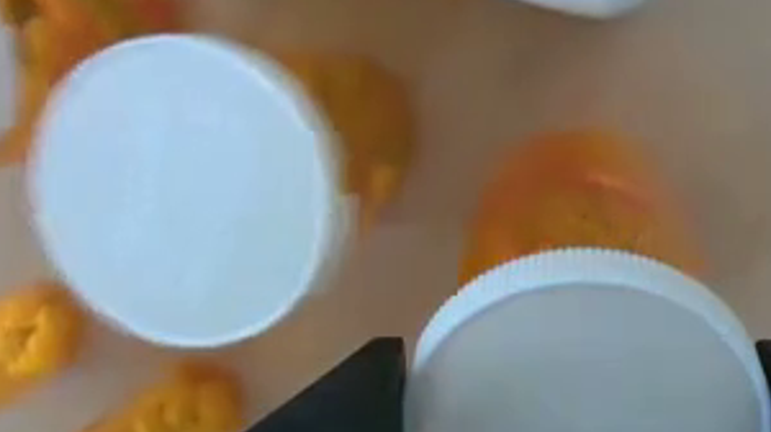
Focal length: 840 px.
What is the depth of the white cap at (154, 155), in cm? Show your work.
True span ~ 4.5 cm
Edge pixels: (72, 73), (299, 301)
Span in pixels = sqrt((299 - 72)**2 + (301 - 73)**2) = 322 px
Distance from the camera = focal length * true span / span in pixels = 840 * 4.5 / 322 = 11.7 cm
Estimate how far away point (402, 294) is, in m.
0.187
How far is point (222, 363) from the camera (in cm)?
19.8
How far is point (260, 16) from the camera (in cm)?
17.7
